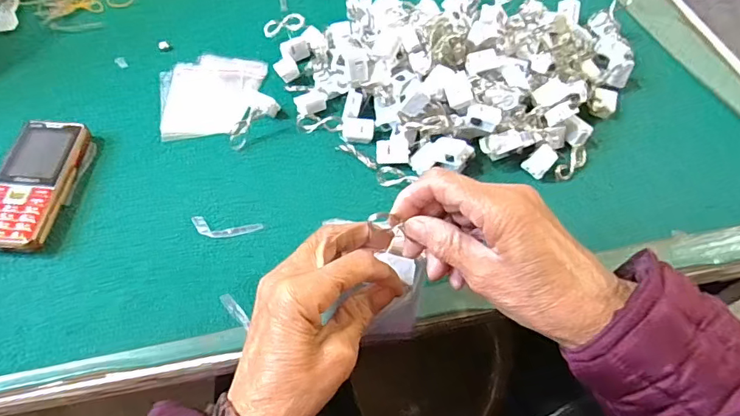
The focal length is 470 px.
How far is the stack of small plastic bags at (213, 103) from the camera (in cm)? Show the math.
Edge pixels: (162, 92), (258, 92)
Physical span ~ 9.3 cm
Apparent span = 258 - 162 = 96 px
Depth = focal length * physical span / apparent span = 470 * 9.3 / 96 = 45.5 cm
